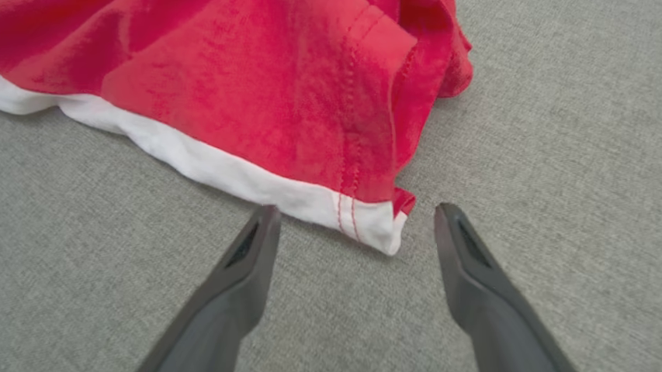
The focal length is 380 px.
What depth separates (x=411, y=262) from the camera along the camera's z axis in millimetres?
128

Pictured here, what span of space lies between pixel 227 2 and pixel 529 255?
0.14 m

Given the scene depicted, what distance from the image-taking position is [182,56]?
0.449 feet

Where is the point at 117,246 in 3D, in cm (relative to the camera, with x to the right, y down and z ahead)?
(-7.7, 2.2, 14.2)

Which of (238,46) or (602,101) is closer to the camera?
(238,46)

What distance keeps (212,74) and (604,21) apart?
0.20 meters

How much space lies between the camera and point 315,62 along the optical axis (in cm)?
10.8

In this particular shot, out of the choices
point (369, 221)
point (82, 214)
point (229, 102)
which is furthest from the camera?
point (82, 214)

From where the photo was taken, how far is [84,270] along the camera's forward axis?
0.14 m

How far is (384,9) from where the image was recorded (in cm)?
11.6

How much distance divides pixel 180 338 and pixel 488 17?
0.20m

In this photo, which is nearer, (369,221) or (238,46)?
(369,221)

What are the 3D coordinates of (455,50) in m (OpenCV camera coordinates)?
(0.042, -0.046, 0.127)

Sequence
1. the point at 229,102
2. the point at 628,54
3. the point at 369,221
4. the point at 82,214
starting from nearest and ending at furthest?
the point at 369,221, the point at 229,102, the point at 82,214, the point at 628,54

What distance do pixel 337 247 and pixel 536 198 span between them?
0.07 metres

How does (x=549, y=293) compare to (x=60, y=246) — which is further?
(x=60, y=246)

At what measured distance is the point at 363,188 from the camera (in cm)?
10.7

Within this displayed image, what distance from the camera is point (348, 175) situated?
108mm

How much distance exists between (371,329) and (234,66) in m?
0.10

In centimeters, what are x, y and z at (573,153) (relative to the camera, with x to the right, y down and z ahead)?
(9.5, -1.3, 14.5)

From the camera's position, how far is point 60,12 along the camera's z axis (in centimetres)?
16.4

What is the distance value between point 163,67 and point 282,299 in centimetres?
9.1

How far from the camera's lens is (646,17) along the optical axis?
0.19 m
